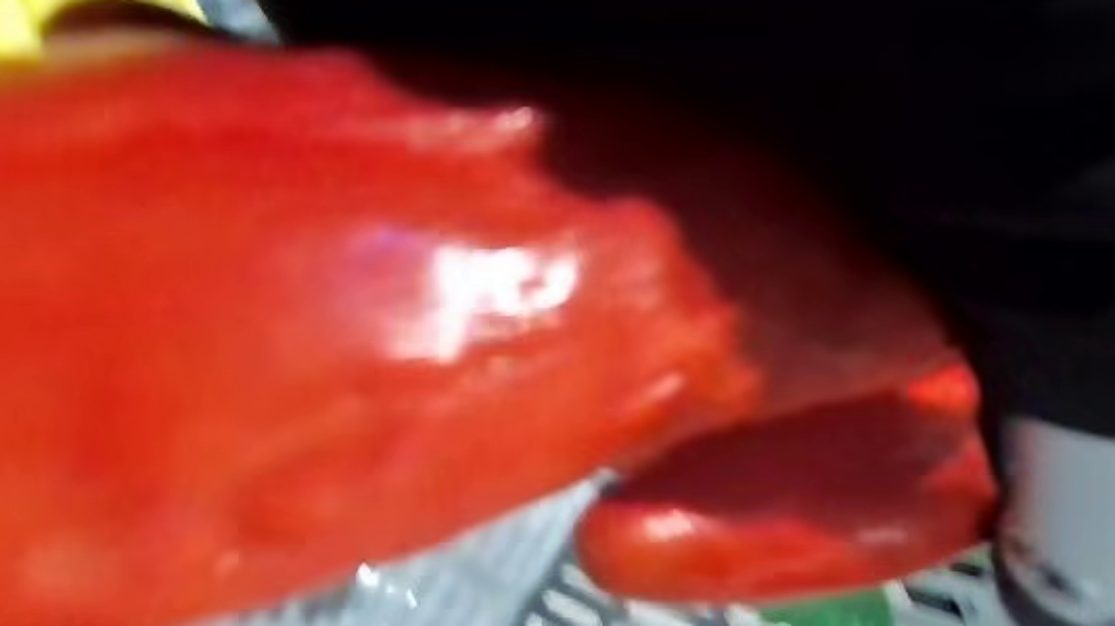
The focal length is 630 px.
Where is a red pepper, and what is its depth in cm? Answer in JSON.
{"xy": [210, 327], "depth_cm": 5.4}
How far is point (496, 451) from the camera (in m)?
0.060
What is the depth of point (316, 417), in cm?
5.5
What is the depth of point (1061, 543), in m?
0.069
